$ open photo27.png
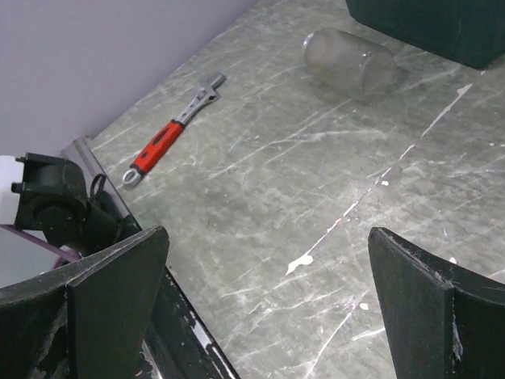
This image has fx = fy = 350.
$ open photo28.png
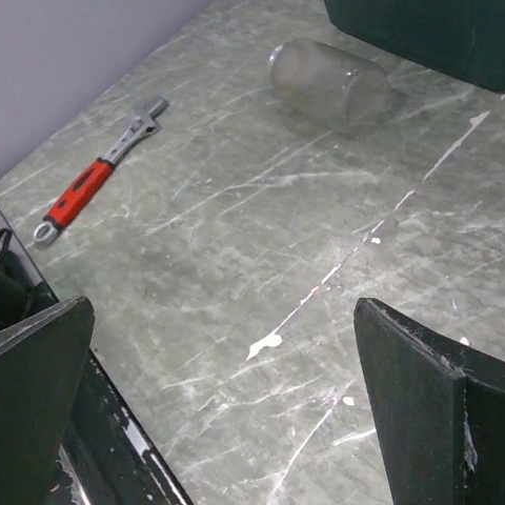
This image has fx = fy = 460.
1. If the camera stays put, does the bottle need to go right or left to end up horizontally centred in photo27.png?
left
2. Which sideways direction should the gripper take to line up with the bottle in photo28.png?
right
